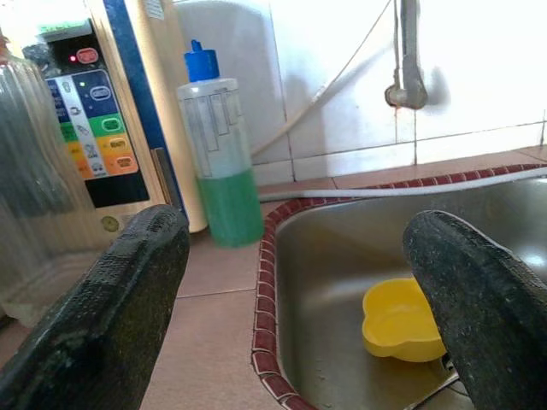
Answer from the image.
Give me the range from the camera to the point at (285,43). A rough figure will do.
0.47 m or so.

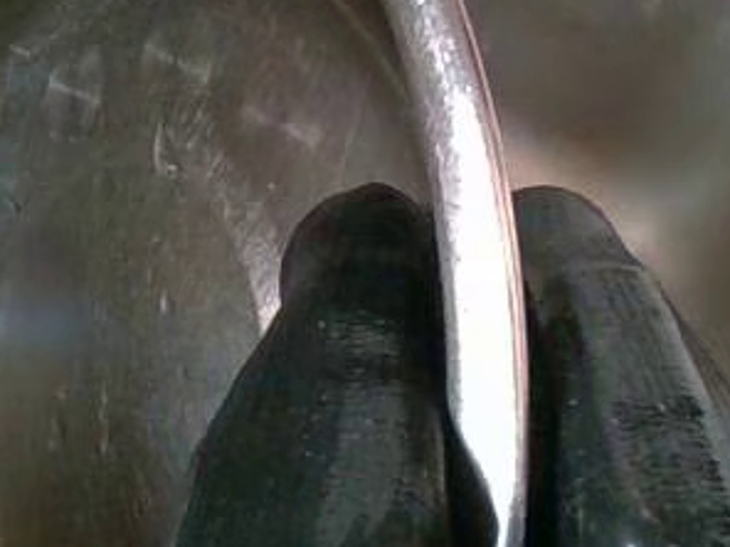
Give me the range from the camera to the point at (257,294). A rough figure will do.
0.14 m or so.

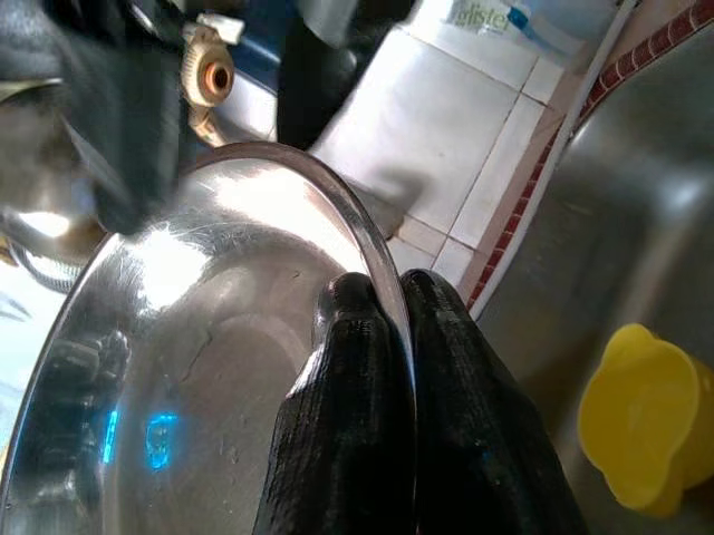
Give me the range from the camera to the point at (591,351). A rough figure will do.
0.44 m or so.

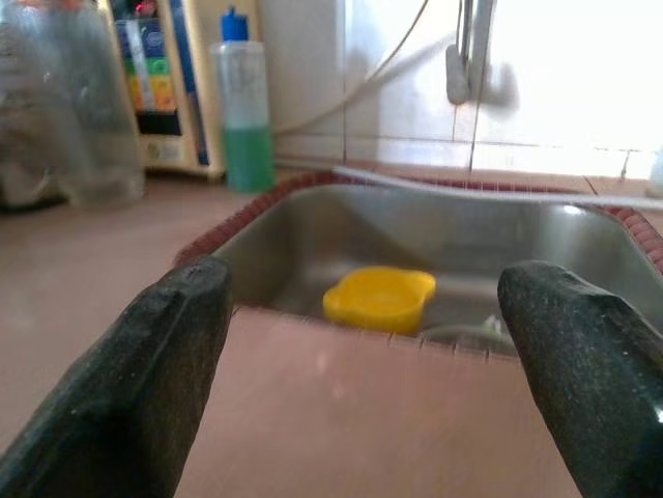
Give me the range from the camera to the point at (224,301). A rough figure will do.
0.09 m or so.

